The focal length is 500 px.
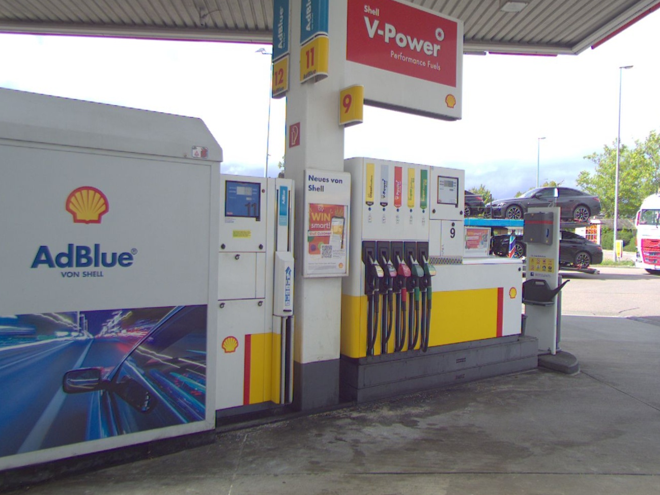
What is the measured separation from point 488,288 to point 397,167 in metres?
1.76

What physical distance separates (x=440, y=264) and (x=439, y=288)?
0.23 m

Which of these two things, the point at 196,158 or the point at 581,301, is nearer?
the point at 196,158

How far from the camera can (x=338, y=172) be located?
14.2 feet

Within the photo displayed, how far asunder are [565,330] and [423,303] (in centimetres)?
478

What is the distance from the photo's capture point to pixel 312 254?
4.20 metres

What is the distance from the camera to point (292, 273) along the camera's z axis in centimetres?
433

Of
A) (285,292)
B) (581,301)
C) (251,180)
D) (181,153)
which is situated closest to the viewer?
(181,153)

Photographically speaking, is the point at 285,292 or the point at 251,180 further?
the point at 285,292

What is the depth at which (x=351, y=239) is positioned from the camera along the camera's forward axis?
4.44 meters

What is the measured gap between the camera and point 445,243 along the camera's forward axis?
5005mm

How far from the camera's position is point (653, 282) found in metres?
18.6

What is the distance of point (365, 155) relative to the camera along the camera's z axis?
4.43 m

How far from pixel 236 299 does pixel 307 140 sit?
4.58 feet

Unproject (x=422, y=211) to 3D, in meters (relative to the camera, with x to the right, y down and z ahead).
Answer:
(0.90, -0.33, 4.89)

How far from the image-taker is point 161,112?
341cm

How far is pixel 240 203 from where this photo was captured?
3875 mm

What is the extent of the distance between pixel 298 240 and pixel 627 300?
11.9 m

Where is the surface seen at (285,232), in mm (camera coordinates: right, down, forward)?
(-369, -117, 4151)

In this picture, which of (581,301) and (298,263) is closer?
(298,263)

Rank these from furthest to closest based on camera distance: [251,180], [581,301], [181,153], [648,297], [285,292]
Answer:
[648,297] > [581,301] > [285,292] > [251,180] > [181,153]

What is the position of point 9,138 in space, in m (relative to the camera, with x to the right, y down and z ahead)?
(-1.86, -0.61, 2.89)

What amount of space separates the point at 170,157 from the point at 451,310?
3130 millimetres
